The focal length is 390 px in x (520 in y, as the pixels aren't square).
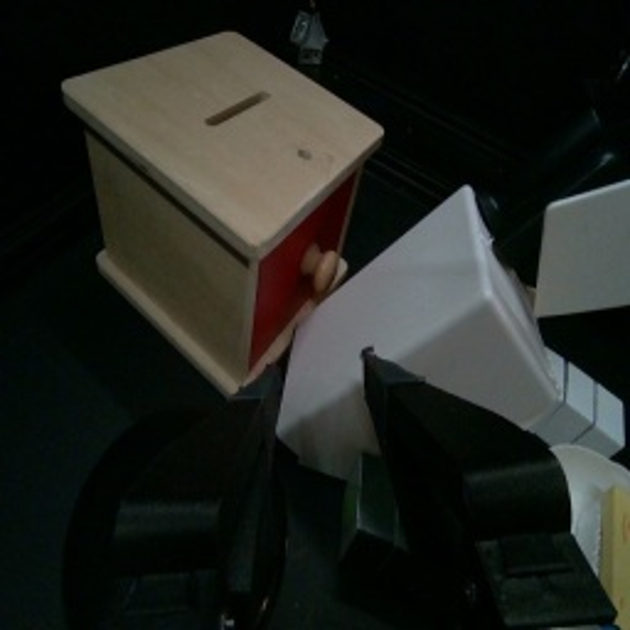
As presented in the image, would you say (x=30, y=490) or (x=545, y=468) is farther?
(x=30, y=490)

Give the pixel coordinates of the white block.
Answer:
(417, 333)

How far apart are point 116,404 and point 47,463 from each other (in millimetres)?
44

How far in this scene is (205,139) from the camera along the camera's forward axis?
23.3 cm

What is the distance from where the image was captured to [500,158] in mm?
539

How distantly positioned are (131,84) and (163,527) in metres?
0.243

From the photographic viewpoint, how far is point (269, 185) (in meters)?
0.223

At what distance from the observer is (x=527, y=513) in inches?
2.80

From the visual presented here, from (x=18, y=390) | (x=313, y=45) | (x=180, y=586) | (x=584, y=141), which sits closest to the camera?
(x=180, y=586)

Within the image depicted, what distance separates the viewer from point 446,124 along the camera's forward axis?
566 millimetres

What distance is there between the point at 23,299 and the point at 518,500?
329 millimetres

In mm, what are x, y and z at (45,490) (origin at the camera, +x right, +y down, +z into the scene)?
(-155, 75, 219)

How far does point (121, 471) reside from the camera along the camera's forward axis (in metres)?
0.225

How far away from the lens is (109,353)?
0.896 feet

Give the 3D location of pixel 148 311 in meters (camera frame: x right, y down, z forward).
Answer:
(-0.125, -0.004, 0.288)

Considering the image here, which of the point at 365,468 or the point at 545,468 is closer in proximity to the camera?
the point at 545,468

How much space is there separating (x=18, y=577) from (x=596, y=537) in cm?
34.1

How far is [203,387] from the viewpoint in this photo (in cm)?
27.5
